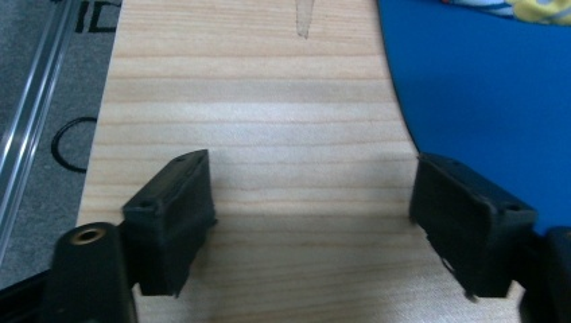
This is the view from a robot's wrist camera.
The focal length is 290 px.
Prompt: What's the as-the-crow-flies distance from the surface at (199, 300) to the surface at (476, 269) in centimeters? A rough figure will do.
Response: 8 cm

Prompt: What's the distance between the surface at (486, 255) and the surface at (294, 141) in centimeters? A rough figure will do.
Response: 7 cm

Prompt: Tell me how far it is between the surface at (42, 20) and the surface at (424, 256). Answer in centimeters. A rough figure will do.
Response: 111 cm

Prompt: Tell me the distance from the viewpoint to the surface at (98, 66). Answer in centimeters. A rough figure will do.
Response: 80 cm

